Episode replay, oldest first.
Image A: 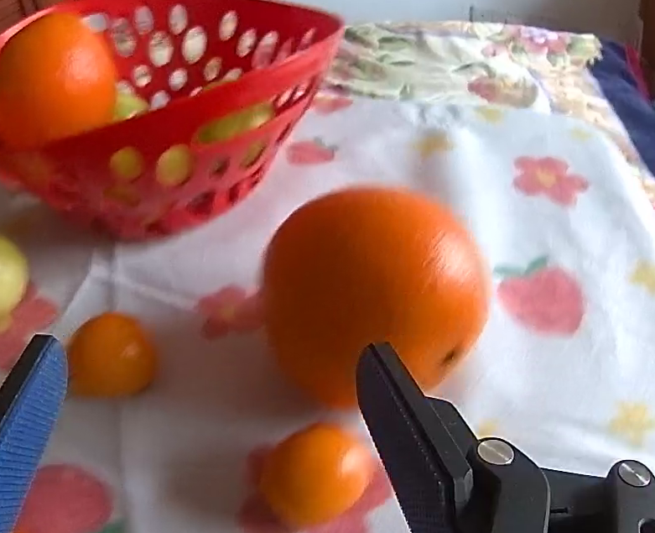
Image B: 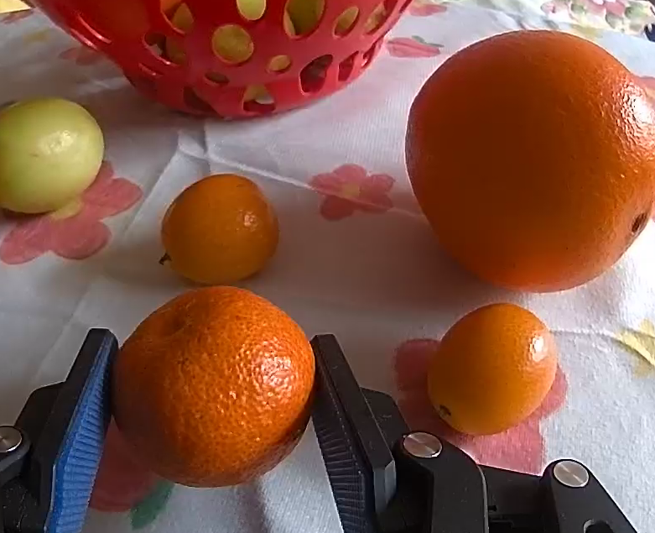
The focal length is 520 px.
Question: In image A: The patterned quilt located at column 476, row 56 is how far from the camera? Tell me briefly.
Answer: 1.110 m, roughly.

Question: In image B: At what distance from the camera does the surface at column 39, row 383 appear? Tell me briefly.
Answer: Approximately 0.143 m.

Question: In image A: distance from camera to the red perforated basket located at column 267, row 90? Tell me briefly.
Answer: Maybe 0.191 m.

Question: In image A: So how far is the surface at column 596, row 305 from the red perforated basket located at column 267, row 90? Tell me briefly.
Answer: roughly 0.188 m

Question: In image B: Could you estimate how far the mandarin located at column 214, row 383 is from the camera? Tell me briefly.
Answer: It's about 0.092 m away.

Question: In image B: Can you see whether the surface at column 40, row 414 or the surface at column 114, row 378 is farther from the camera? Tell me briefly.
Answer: the surface at column 114, row 378

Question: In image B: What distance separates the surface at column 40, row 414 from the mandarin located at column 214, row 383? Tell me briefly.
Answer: Estimated: 0.033 m.

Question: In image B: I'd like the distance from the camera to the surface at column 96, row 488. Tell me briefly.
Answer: The surface at column 96, row 488 sits about 0.123 m away.

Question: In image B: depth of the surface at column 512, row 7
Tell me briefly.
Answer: Around 1.023 m.

